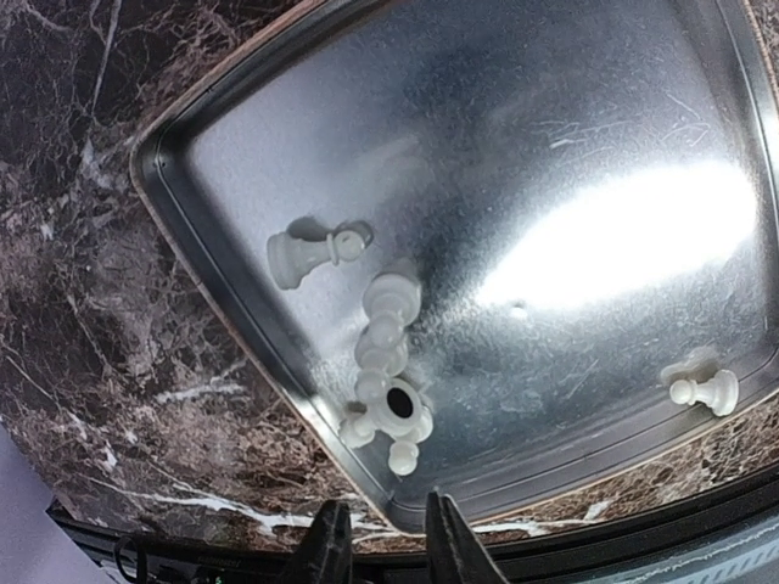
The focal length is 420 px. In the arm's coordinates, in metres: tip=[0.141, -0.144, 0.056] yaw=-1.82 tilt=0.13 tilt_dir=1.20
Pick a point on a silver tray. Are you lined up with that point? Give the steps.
Silver tray: pixel (564, 157)
Where the gripper would land: (401, 434)
Gap right in the image ~ 0.042 m
Gap up in the image ~ 0.080 m
Image right, in the arm's axes = (cos(yaw), sin(yaw)) = (cos(-1.82), sin(-1.82)) = (-0.247, -0.969)
Image up, in the arm's axes = (-sin(yaw), cos(yaw)) = (0.969, -0.247)
Move = gap right * image right + gap up * image up = 0.042 * (-0.247, -0.969) + 0.080 * (0.969, -0.247) = (0.067, -0.060) m
New position = tip + move = (0.141, -0.144) + (0.067, -0.060) = (0.208, -0.204) m
Distance to move = sqrt(0.067**2 + (-0.060)**2) = 0.090 m
Lined up (within 0.02 m)? 0.090 >= 0.02, so no
